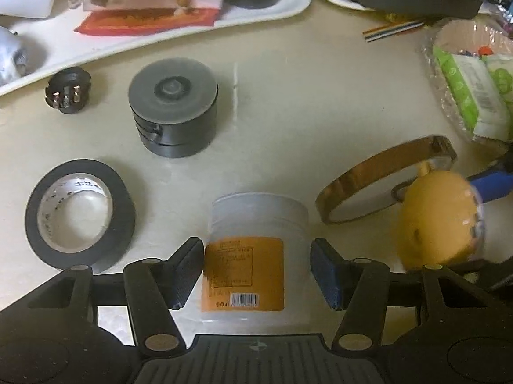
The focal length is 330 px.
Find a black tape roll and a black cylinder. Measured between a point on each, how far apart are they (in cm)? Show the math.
Black tape roll: at (81, 215), depth ≈ 19.0 cm
Black cylinder: at (173, 108), depth ≈ 19.1 cm
Offset across the image ≈ 9.3 cm
Depth offset = 19.1 - 19.0 = 0.1 cm
Total distance = sqrt(offset across the image^2 + depth offset^2) = sqrt(9.3^2 + 0.1^2) = 9.3 cm
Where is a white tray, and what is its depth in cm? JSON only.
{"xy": [269, 11], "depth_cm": 29.7}
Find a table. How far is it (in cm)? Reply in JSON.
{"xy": [305, 99], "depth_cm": 25.9}
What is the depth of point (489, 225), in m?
0.222
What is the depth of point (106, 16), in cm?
27.0
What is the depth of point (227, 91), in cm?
25.3
